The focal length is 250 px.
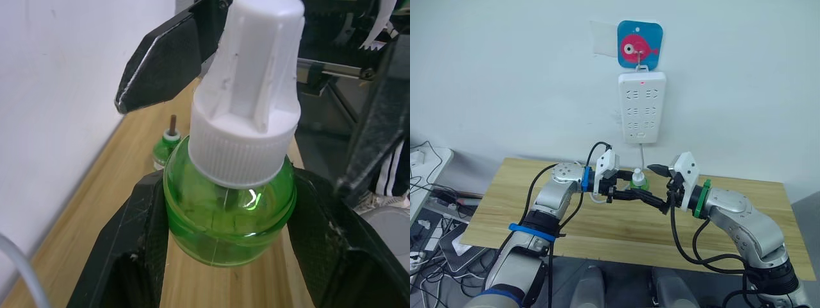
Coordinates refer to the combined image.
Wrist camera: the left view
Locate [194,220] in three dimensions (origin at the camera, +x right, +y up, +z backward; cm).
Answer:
(-0.3, -1.9, -7.0)

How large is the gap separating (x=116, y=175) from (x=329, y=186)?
0.277 meters

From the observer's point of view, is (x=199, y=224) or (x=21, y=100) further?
(x=21, y=100)

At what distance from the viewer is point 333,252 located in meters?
0.061

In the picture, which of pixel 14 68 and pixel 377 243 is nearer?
pixel 377 243

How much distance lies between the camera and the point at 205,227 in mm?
70

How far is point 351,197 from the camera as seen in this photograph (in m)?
0.066

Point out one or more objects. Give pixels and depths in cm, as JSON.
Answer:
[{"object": "green liquid bottle", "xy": [232, 203], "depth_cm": 6.6}]

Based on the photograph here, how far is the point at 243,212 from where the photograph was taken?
0.068 m

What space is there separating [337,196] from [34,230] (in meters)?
0.253

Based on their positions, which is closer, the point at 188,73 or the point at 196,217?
the point at 196,217

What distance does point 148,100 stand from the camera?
8.3 centimetres

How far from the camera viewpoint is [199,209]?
2.72 inches

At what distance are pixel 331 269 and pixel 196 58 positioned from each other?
83mm

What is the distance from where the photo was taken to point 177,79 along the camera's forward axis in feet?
0.306

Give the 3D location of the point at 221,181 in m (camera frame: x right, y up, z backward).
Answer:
(0.004, -0.007, -0.063)

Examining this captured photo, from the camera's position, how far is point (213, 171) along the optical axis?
62 mm

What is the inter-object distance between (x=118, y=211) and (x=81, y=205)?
0.766 feet
